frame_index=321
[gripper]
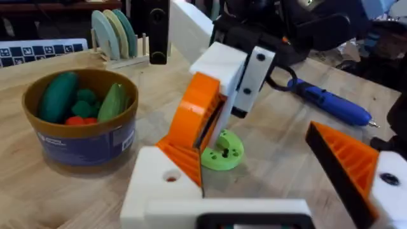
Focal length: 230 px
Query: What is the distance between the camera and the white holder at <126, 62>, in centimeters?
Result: Maybe 58.9 centimetres.
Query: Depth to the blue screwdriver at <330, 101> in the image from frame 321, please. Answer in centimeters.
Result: Estimated at 55.9 centimetres.
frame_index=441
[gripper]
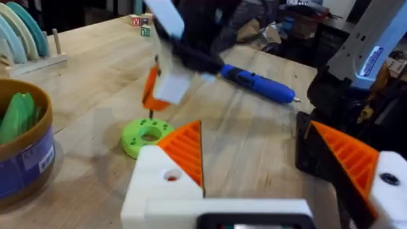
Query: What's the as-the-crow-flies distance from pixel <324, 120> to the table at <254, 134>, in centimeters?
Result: It's about 13.9 centimetres.
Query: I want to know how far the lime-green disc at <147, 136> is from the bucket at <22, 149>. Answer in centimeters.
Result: Best guess: 19.1 centimetres.
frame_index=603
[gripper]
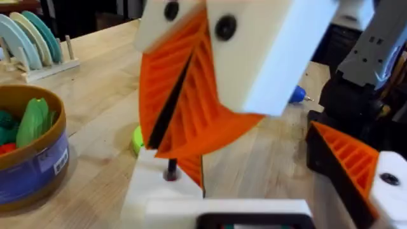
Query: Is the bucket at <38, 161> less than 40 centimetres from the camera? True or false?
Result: True
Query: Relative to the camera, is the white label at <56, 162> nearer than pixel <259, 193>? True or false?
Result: True
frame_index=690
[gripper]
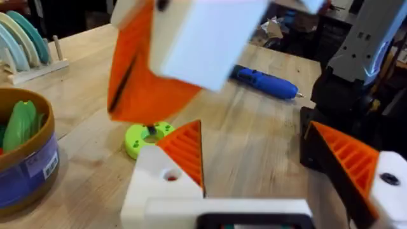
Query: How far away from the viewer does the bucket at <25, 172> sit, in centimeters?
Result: About 23.9 centimetres.
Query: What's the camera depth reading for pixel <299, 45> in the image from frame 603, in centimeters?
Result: I'd estimate 9.3 centimetres.
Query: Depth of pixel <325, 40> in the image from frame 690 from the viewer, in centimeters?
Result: The camera is 176.1 centimetres from pixel <325, 40> in the image from frame 690.
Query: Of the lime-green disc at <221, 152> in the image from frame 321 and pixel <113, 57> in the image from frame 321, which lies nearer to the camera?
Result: The closer one is the lime-green disc at <221, 152> in the image from frame 321.
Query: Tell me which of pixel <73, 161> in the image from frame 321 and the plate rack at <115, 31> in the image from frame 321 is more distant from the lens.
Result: The plate rack at <115, 31> in the image from frame 321, it's more distant.
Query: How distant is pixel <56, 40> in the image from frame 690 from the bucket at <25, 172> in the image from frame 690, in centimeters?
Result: 39.9 centimetres or so.
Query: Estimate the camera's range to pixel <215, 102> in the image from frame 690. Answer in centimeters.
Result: 53.6 centimetres from the camera.
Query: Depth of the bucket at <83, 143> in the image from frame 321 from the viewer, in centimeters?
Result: It's roughly 27.0 centimetres from the lens.
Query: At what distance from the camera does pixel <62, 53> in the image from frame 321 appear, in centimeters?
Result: I'd say 139.9 centimetres.
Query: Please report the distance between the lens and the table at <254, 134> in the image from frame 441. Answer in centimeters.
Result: Somewhere near 47.0 centimetres.
